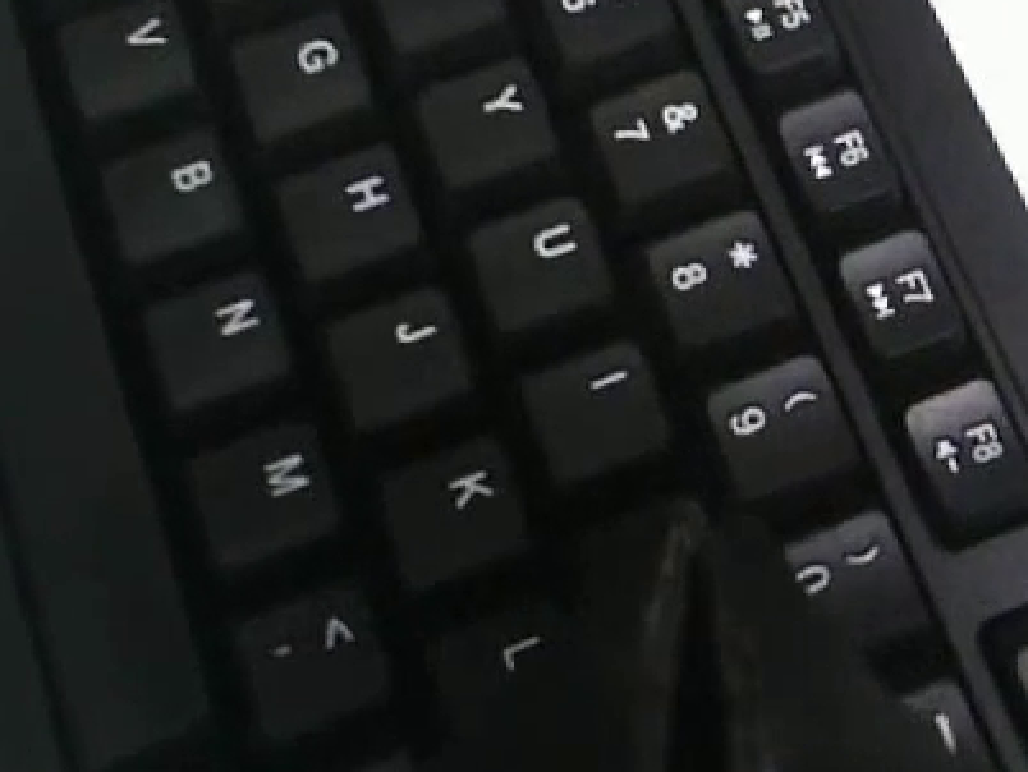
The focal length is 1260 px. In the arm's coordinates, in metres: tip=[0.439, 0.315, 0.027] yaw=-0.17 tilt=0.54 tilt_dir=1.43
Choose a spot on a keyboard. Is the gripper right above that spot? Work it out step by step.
Keyboard: at (415, 169)
Going straight down, the gripper lands at: (691, 665)
Error right in the image ≈ -0.034 m
Error up in the image ≈ 0.056 m
Image right, in the arm's axes = (cos(yaw), sin(yaw)) = (cos(-0.17), sin(-0.17)) = (0.986, -0.169)
Image up, in the arm's axes = (-sin(yaw), cos(yaw)) = (0.169, 0.986)
Move = error right × image right + error up × image up = -0.034 × (0.986, -0.169) + 0.056 × (0.169, 0.986) = (-0.024, 0.061) m
New position = tip + move = (0.439, 0.315) + (-0.024, 0.061) = (0.415, 0.376) m
Distance to move = √((-0.024)² + 0.061²) = 0.066 m
Lined up (within 0.02 m)? 0.066 ≥ 0.02, so no
